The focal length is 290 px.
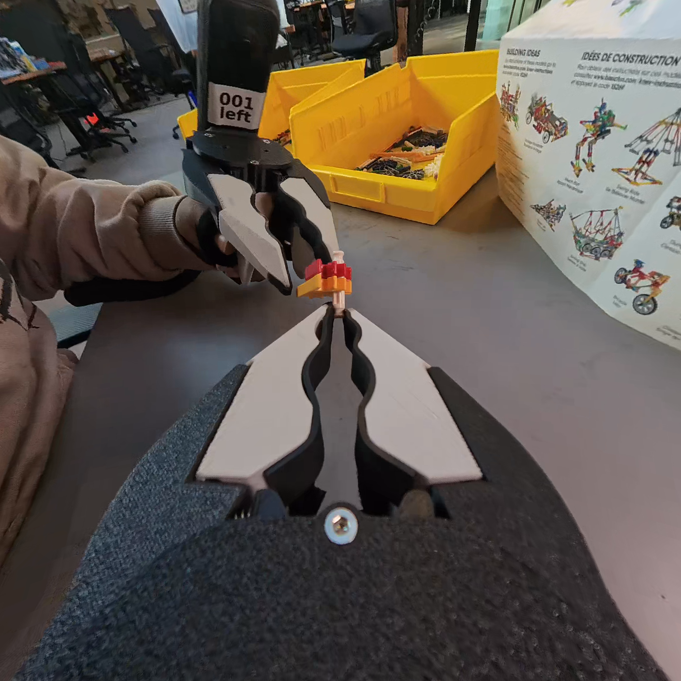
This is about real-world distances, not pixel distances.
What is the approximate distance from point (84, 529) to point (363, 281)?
28.1 centimetres

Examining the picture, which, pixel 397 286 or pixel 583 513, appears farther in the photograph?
pixel 397 286

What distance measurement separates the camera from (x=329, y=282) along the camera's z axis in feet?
0.452

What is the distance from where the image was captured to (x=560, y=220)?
24.7 cm

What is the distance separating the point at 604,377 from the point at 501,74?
11.12 inches

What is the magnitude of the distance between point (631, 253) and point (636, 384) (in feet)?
0.301

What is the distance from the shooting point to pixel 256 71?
7.69 inches

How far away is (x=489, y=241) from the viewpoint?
304 millimetres

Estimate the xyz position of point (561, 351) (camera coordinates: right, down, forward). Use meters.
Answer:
(0.162, 0.008, 0.211)

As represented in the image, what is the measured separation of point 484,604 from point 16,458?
0.970 feet

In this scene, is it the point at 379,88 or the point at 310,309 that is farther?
the point at 379,88

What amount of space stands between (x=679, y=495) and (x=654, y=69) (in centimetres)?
24.3

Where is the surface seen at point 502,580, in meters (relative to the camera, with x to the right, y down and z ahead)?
(0.025, 0.038, 0.045)

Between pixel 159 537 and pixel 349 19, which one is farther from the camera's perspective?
pixel 349 19

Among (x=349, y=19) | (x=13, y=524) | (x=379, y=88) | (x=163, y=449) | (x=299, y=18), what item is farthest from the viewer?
(x=299, y=18)

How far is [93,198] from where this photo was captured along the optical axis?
275 millimetres

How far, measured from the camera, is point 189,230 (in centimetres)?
26.7

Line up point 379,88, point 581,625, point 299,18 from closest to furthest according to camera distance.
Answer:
point 581,625 < point 379,88 < point 299,18

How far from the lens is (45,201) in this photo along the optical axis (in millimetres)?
287

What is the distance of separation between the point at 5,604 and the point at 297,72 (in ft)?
2.619

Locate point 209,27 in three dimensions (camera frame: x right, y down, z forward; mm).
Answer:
(-75, -180, 166)

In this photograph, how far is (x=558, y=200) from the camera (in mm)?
245

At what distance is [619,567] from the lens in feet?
0.446
